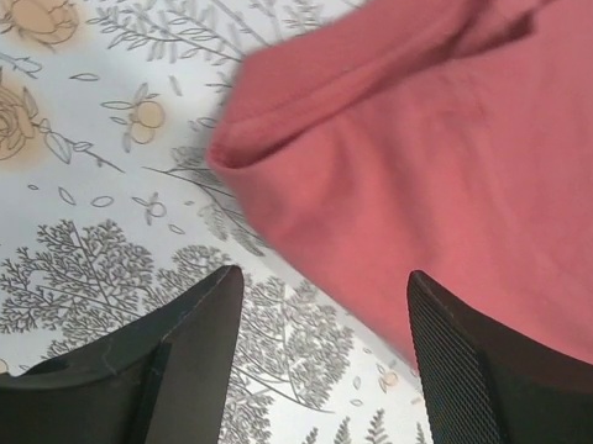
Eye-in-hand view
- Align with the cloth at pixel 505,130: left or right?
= right
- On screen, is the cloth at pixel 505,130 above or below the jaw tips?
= above
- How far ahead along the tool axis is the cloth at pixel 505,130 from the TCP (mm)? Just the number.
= 91
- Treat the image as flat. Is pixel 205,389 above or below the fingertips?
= below
